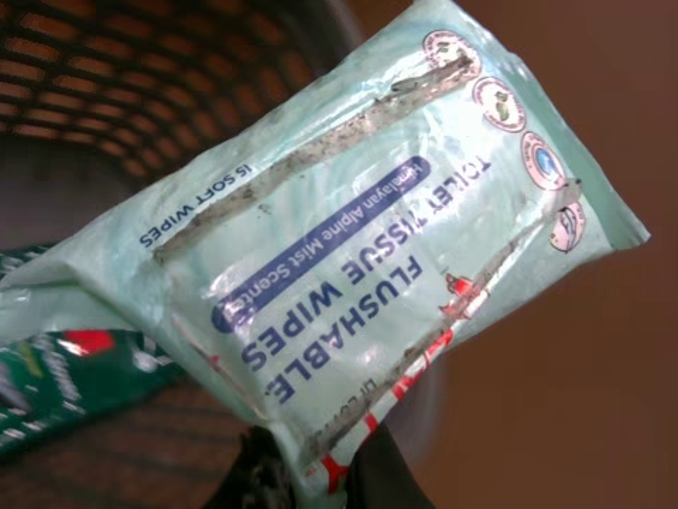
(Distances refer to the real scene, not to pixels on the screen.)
Let me check the distance from the spot at pixel (195, 229) to the spot at pixel (64, 376). No need to be exact. Don't use digits.
two hundred eighty-four millimetres
100 millimetres: is the spot at pixel (324, 316) farther than that from the camera? (Y/N)
N
What is the distance between the camera and the spot at pixel (195, 229)? No need to be exact. Don't use digits.
eighty-four millimetres
Between the spot at pixel (636, 451) and the spot at pixel (50, 403), how far is it? No need to be exact. Don't use digits.
five hundred fifty-seven millimetres
What is the depth value of the spot at pixel (64, 376)? No need to be exact. Don't use digits.
three hundred two millimetres
At what distance from the camera does the spot at pixel (50, 403) appear? No need to be exact. Don't use digits.
two hundred ninety-three millimetres
